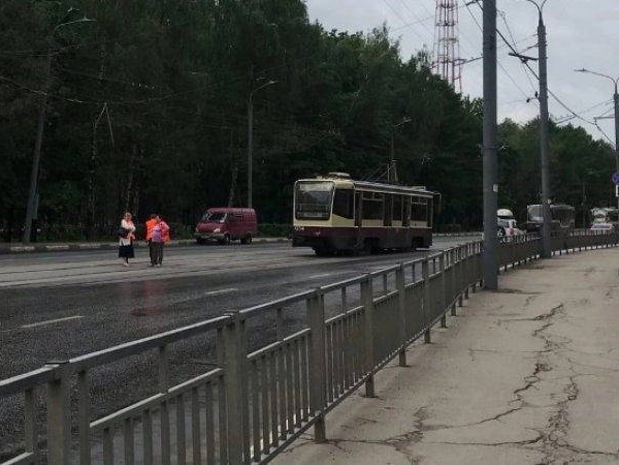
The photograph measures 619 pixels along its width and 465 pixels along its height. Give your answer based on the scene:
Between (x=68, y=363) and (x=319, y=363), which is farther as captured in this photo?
(x=319, y=363)

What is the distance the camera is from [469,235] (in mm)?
79187

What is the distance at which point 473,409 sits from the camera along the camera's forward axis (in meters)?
7.28

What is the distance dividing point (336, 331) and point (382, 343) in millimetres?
1713

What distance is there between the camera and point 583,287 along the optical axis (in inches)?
782

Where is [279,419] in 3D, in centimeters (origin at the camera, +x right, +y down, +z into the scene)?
(-19, 115, 526)

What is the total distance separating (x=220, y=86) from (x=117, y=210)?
35.4ft

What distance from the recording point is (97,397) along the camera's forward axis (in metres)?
6.72

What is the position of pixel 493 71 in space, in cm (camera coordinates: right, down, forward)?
(425, -370, 1944)

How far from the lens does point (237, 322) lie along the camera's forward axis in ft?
15.1

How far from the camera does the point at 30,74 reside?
38.1 meters

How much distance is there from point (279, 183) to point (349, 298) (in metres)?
59.1

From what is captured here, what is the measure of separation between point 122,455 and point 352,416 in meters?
3.81

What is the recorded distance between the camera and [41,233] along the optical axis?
45.7m

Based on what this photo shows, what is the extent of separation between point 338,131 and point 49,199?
26.0 m

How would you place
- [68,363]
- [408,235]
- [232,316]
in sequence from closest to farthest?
[68,363]
[232,316]
[408,235]

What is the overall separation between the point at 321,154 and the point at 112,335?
54.8 m

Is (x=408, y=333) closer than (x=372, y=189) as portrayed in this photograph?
Yes

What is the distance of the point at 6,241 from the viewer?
47.0m

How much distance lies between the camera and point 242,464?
15.3 feet

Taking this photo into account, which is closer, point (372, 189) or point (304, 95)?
point (372, 189)

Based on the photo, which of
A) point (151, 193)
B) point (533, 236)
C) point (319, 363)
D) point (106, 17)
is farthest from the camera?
point (151, 193)

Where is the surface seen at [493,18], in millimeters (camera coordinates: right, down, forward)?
(4212, -4897, 19285)
